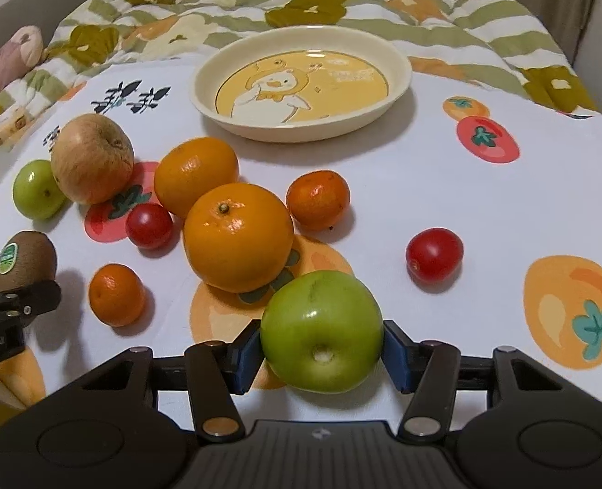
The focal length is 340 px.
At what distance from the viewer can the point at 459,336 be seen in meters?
0.167

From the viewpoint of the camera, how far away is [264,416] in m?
0.155

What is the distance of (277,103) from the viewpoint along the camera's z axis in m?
0.286

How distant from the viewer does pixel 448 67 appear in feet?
1.980

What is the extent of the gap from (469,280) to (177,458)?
0.184m

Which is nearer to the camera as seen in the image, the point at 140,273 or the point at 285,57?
the point at 140,273

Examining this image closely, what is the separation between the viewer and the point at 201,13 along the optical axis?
886 millimetres

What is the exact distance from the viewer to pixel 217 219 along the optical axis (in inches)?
6.52

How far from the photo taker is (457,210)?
212 millimetres

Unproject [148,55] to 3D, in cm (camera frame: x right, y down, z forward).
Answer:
(-45.0, -54.6, 81.2)

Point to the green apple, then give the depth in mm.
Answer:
(322, 331), 112 mm

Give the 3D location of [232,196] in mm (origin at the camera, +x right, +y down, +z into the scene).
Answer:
(-35, -24, 171)

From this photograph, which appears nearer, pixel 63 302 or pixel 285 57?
pixel 63 302

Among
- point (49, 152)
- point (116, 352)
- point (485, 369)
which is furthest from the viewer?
point (49, 152)

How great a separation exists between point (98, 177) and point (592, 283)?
0.353m

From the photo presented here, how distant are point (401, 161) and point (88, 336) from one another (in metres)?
0.251

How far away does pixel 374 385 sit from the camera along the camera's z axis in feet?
0.521

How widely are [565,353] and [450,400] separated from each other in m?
0.153
